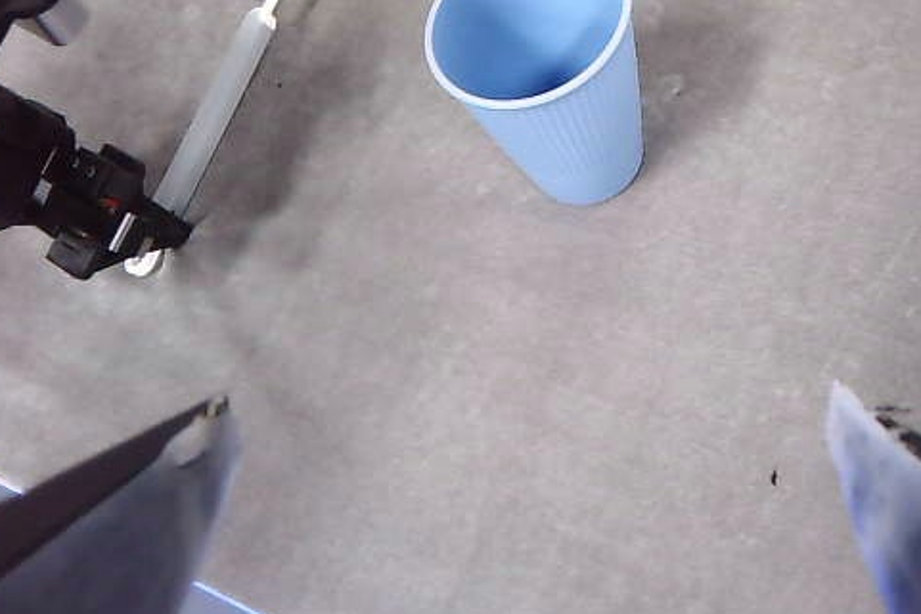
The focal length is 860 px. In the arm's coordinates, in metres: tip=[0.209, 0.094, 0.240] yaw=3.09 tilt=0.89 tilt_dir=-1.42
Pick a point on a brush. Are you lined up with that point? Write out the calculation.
Brush: at (230, 102)
Where the gripper would land, going straight down: (680, 604)
Offset right in the image ≈ -0.222 m
Offset up in the image ≈ 0.254 m
Image right, in the arm's axes = (cos(yaw), sin(yaw)) = (cos(3.09), sin(3.09)) = (-0.999, 0.052)
Image up, in the arm's axes = (-sin(yaw), cos(yaw)) = (-0.052, -0.999)
Move = offset right × image right + offset up × image up = -0.222 × (-0.999, 0.052) + 0.254 × (-0.052, -0.999) = (0.209, -0.265) m
Target = tip + move = (0.209, 0.094) + (0.209, -0.265) = (0.418, -0.171) m
Length of the move = √(0.209² + (-0.265)²) = 0.337 m
Lined up (within 0.02 m)? 0.337 ≥ 0.02, so no
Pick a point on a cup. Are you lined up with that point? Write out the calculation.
Cup: at (539, 67)
Where the gripper would land, going straight down: (680, 604)
Offset right in the image ≈ -0.043 m
Offset up in the image ≈ 0.218 m
Image right, in the arm's axes = (cos(yaw), sin(yaw)) = (cos(3.09), sin(3.09)) = (-0.999, 0.052)
Image up, in the arm's axes = (-sin(yaw), cos(yaw)) = (-0.052, -0.999)
Move = offset right × image right + offset up × image up = -0.043 × (-0.999, 0.052) + 0.218 × (-0.052, -0.999) = (0.032, -0.220) m
Target = tip + move = (0.209, 0.094) + (0.032, -0.220) = (0.241, -0.126) m
Length of the move = √(0.032² + (-0.220)²) = 0.222 m
Lined up (within 0.02 m)? 0.222 ≥ 0.02, so no
